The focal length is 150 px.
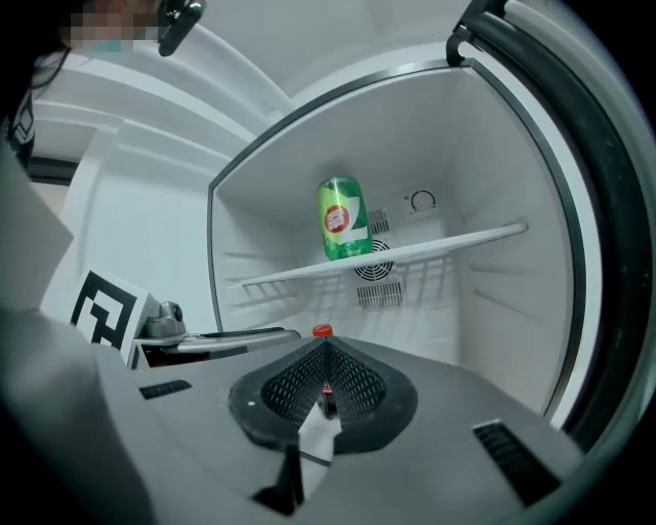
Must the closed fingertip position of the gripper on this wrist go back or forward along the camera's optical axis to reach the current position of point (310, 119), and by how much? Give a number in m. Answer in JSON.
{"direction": "forward", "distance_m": 0.021}

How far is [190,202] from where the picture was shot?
1.696ft

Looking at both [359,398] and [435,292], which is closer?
[359,398]

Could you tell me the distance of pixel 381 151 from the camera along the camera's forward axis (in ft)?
0.588

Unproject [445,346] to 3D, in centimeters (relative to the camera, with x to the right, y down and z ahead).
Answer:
(22.6, 16.1, 23.6)

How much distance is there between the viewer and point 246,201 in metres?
0.242

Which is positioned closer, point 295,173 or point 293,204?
point 295,173

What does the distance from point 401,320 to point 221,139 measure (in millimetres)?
1148

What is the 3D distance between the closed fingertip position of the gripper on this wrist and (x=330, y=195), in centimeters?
15.8

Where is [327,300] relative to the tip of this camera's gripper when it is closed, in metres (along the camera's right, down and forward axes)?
(0.005, 0.034, 0.242)

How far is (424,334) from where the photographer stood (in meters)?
0.256

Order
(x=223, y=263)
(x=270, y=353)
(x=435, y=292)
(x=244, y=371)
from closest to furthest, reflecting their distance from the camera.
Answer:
1. (x=244, y=371)
2. (x=270, y=353)
3. (x=223, y=263)
4. (x=435, y=292)

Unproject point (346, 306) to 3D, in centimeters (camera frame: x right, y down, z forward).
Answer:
(4.1, 9.4, 32.9)

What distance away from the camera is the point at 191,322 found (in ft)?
1.549

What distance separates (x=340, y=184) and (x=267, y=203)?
0.510ft

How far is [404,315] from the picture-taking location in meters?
0.275

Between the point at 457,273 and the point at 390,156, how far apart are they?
0.229 m

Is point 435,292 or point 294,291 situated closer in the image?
point 435,292

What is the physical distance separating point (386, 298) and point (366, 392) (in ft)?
0.812

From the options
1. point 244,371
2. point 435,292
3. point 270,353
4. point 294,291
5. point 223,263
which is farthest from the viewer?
point 294,291

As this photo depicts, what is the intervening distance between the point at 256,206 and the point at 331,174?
148 millimetres

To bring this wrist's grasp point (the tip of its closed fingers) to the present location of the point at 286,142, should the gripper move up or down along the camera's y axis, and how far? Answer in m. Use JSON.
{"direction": "up", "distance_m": 0.196}

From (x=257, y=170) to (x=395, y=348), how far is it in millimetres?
397

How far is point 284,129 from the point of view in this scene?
0.457ft

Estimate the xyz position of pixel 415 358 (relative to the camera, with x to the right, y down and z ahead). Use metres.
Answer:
(0.048, 0.053, 0.071)

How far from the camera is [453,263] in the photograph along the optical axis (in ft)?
0.772

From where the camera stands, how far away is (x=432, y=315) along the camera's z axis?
0.252 m
